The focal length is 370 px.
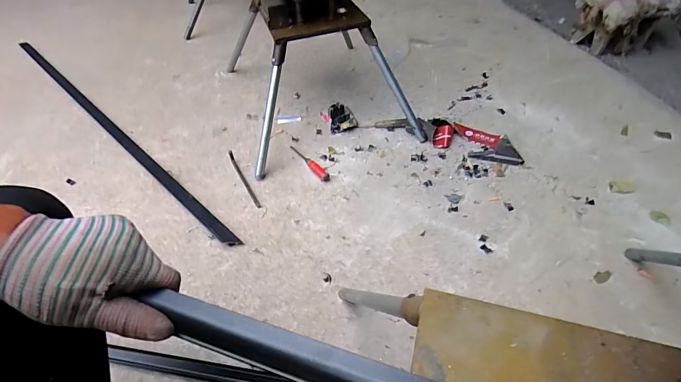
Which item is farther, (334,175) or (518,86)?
(518,86)

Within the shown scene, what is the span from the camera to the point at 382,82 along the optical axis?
136.2cm

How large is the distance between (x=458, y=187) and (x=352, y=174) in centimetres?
29.2

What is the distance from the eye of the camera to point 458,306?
348 millimetres

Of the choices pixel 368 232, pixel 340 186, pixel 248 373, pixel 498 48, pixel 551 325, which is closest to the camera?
pixel 551 325

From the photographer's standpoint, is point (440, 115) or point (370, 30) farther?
point (440, 115)

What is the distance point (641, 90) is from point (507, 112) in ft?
1.670

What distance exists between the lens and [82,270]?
276 millimetres

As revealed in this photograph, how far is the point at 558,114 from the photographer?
46.57 inches

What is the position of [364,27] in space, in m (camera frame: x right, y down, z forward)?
(0.066, -0.458, 1.037)

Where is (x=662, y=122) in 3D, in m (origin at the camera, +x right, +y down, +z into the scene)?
(0.987, -0.210, 1.136)

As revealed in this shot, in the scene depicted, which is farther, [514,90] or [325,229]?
[514,90]

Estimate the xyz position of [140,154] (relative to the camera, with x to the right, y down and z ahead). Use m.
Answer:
(-0.615, -0.112, 1.137)

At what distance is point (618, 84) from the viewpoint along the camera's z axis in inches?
51.33

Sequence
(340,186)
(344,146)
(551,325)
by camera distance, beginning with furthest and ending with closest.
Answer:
(344,146) → (340,186) → (551,325)

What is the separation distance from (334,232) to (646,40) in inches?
65.03

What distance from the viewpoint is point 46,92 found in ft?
5.083

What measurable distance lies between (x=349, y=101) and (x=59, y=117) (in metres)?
1.139

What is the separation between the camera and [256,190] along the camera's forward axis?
3.354 feet

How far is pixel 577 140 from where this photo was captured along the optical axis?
1.085m

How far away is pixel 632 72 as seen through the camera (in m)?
1.446

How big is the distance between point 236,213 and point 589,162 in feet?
3.172

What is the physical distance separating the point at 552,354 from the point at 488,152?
849 mm
